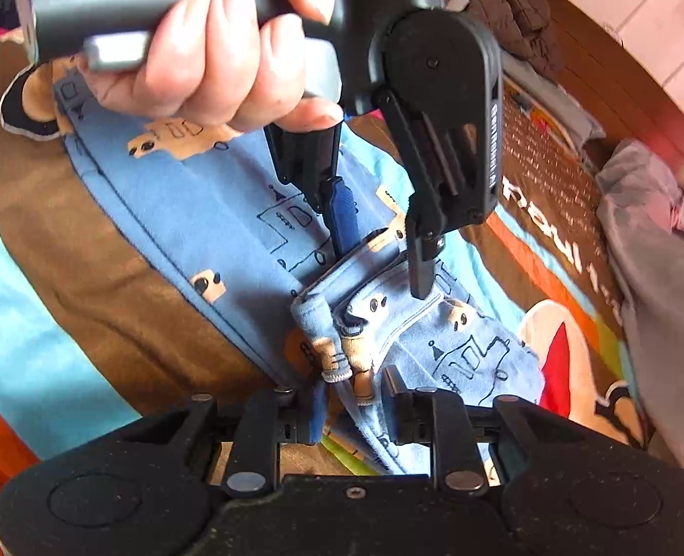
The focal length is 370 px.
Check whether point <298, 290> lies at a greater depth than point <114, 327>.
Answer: yep
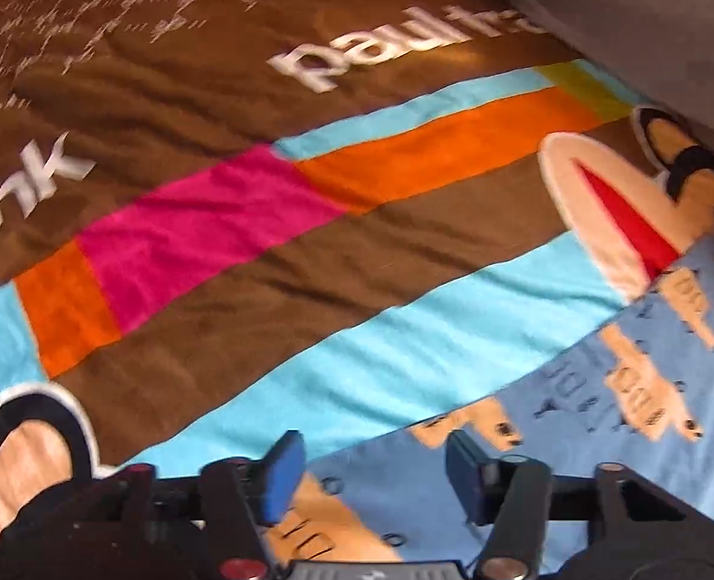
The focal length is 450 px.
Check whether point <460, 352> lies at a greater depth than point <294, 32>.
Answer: nope
